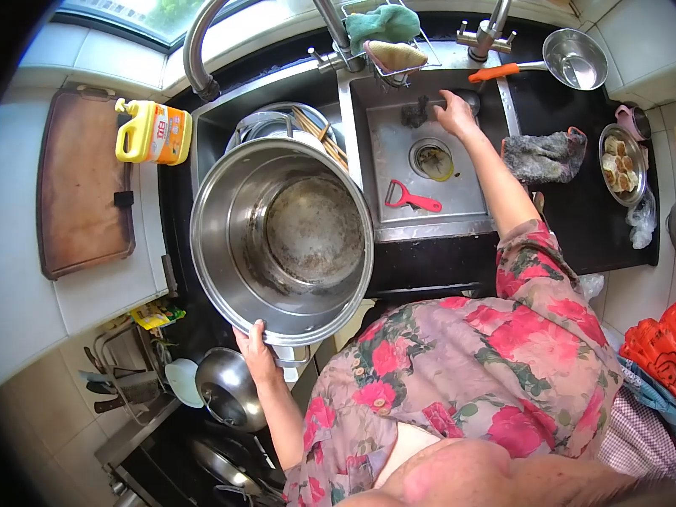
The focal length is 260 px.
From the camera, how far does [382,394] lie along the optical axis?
0.839 ft

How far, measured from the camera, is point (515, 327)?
0.188 meters

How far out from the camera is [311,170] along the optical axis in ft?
1.578

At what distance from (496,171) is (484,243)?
16.1 cm

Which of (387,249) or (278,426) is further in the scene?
(387,249)

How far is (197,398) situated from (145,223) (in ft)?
1.896

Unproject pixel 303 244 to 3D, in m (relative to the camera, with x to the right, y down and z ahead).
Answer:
(-0.071, -0.018, 0.528)

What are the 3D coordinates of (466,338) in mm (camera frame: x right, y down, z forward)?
(119, 79, 213)

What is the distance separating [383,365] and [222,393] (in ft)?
1.994

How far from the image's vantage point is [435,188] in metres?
0.612

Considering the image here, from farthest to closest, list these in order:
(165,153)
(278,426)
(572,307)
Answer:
(165,153), (278,426), (572,307)

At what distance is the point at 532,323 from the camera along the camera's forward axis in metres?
0.176

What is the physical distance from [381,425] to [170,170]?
750mm

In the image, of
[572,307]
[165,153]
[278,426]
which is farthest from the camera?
[165,153]

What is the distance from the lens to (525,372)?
149 mm

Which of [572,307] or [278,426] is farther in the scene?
[278,426]

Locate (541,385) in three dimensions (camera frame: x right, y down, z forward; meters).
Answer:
(0.147, 0.098, 0.128)

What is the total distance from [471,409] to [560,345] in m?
0.089

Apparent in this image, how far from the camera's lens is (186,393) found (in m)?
0.697

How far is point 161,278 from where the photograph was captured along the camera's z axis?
58.4 centimetres

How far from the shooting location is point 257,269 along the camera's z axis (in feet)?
1.707

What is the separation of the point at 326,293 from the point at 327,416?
266 millimetres
